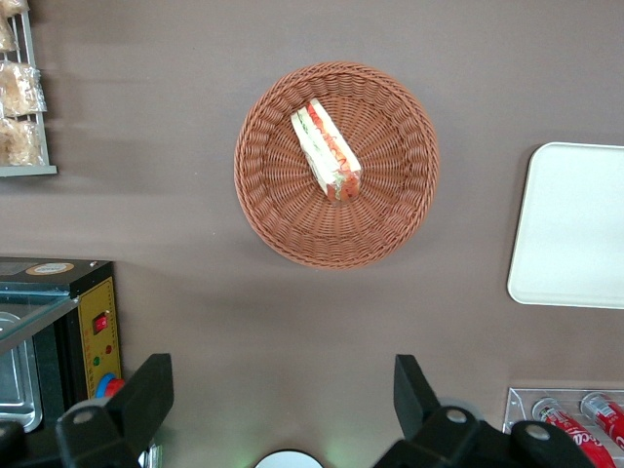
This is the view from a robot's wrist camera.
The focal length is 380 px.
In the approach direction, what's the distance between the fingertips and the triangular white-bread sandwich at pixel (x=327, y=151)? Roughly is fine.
About 34 centimetres.
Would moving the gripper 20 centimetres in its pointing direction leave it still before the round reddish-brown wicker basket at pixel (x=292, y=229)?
Yes.
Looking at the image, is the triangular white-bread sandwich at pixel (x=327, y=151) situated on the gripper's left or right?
Right.
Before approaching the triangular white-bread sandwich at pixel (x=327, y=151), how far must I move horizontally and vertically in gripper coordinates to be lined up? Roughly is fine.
Right by 3 centimetres, up by 11 centimetres.
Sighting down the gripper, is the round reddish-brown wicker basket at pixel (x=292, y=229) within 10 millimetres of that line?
No.
